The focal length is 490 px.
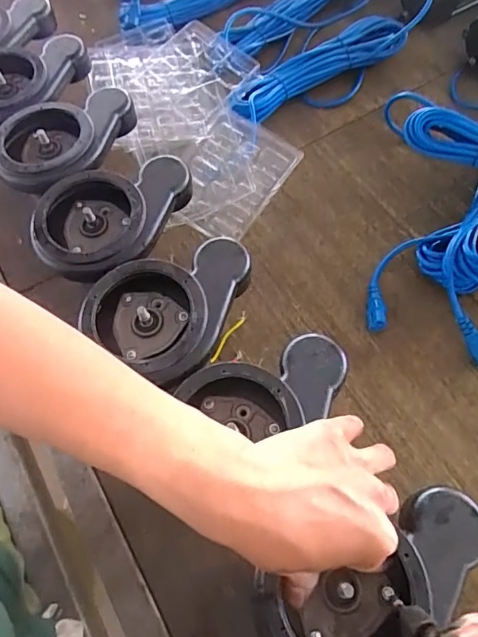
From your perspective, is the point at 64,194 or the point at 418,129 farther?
the point at 418,129

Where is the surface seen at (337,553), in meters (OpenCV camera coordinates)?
(0.055, 0.130, 0.287)

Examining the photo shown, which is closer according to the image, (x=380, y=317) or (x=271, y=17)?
(x=380, y=317)

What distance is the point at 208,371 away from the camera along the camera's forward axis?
0.408m

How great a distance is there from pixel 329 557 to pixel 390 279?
17.33 inches

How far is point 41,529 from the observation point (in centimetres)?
53.5

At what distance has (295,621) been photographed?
0.350m

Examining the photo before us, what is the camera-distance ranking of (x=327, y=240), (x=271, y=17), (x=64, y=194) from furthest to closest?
(x=271, y=17)
(x=327, y=240)
(x=64, y=194)

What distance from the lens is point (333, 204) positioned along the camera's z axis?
70.8cm

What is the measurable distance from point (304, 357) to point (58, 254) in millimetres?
249

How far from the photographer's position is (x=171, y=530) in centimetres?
55.0

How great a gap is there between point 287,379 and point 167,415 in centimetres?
15.7

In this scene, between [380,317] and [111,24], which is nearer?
[380,317]

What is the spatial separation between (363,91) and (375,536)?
75.1 centimetres

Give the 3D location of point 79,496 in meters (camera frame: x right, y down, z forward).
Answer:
(-0.174, 0.193, 0.551)

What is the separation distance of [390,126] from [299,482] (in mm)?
663

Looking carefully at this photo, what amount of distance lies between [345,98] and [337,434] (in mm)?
674

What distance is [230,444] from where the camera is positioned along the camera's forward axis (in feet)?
0.925

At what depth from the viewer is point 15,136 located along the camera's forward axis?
551 millimetres

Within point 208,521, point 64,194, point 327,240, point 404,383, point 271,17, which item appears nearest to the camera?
point 208,521

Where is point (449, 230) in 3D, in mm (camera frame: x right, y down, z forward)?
(274, -116, 635)

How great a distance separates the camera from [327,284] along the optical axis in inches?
25.83

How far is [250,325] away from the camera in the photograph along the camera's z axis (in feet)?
2.079
